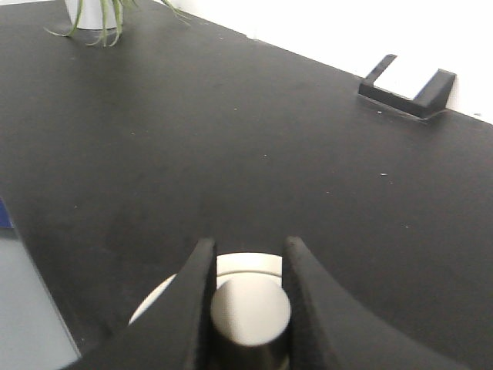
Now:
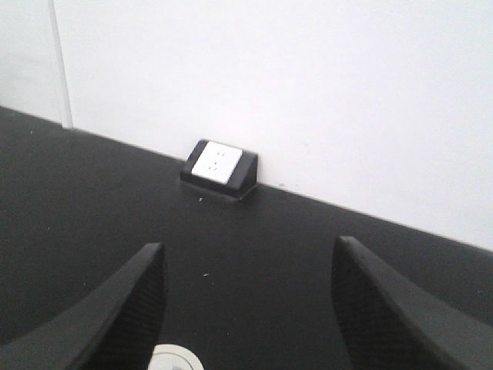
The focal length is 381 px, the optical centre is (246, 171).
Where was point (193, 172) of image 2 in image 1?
[375, 85]
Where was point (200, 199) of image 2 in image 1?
[379, 112]
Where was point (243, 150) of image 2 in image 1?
[439, 69]
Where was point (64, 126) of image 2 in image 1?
[248, 37]
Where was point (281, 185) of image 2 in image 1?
[476, 114]
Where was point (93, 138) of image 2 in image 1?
[273, 49]
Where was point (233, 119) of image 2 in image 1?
[434, 31]
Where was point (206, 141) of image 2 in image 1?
[395, 56]
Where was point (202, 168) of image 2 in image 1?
[386, 82]
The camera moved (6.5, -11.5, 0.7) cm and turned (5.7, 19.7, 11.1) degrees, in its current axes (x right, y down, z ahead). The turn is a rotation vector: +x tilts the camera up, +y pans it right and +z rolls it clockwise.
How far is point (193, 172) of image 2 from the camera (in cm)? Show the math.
In image 1: (375, 85)
Lens distortion: small
With the camera's turn undone = (375, 85) rotated by (-5.7, -19.7, -11.1) degrees = (225, 118)
Shift in y = 118 - 172 = -54 px
Pixels from centre = 118 - 171 = -53 px
Depth = (focal length * move down - pixels from centre * move ahead) / shift = (381 * (-11.5) - (-53) * 0.7) / (-54) = (-4381.5 - (-37.1)) / (-54) = -4344.4 / (-54) = 80.5 cm
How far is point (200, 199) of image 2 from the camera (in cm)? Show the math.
In image 1: (379, 112)
Lens distortion: small
With the camera's turn undone = (379, 112) rotated by (-5.7, -19.7, -11.1) degrees = (234, 142)
Shift in y = 142 - 199 = -57 px
Pixels from centre = 142 - 171 = -29 px
Depth = (focal length * move down - pixels from centre * move ahead) / shift = (381 * (-11.5) - (-29) * 0.7) / (-57) = (-4381.5 - (-20.3)) / (-57) = -4361.2 / (-57) = 76.5 cm
